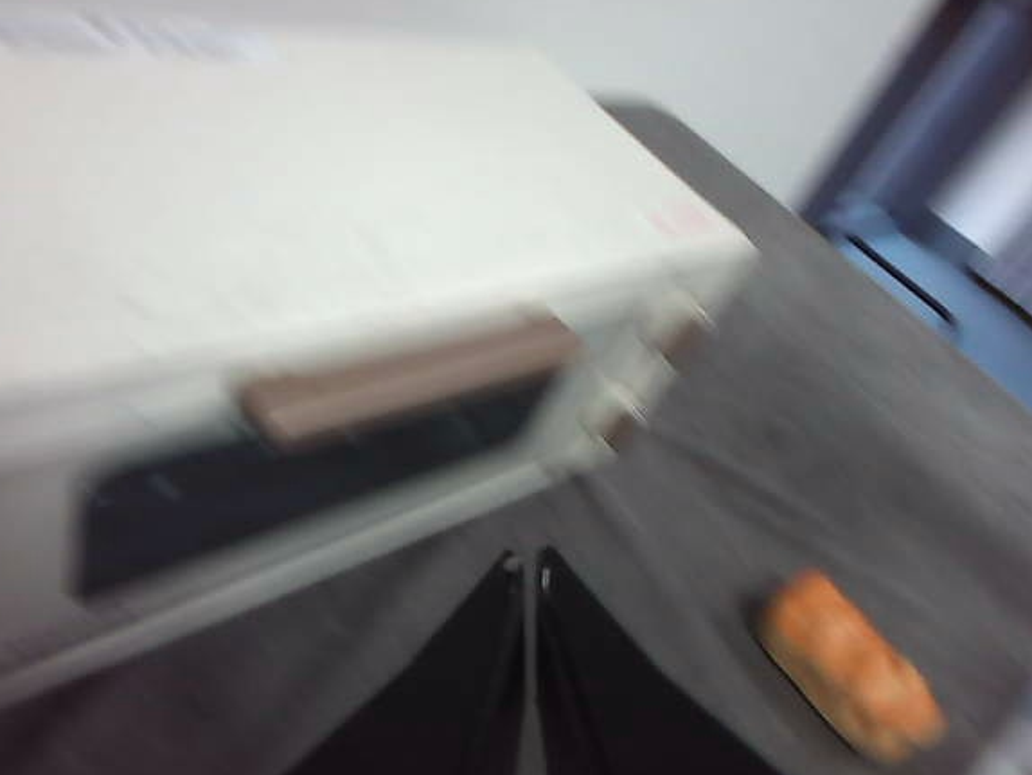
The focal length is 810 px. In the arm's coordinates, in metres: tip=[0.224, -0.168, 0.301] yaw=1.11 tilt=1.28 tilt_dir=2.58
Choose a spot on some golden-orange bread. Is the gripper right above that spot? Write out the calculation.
Golden-orange bread: at (845, 664)
Going straight down, the gripper lands: below the image
Error right in the image ~ 0.269 m
Error up in the image ~ 0.187 m
Image right, in the arm's axes = (cos(yaw), sin(yaw)) = (cos(1.11), sin(1.11)) = (0.445, 0.896)
Image up, in the arm's axes = (-sin(yaw), cos(yaw)) = (-0.896, 0.445)
Move = error right * image right + error up * image up = 0.269 * (0.445, 0.896) + 0.187 * (-0.896, 0.445) = (-0.048, 0.324) m
New position = tip + move = (0.224, -0.168) + (-0.048, 0.324) = (0.176, 0.156) m
Length of the move = sqrt((-0.048)**2 + 0.324**2) = 0.328 m
Lined up (within 0.02 m)? 0.328 >= 0.02, so no
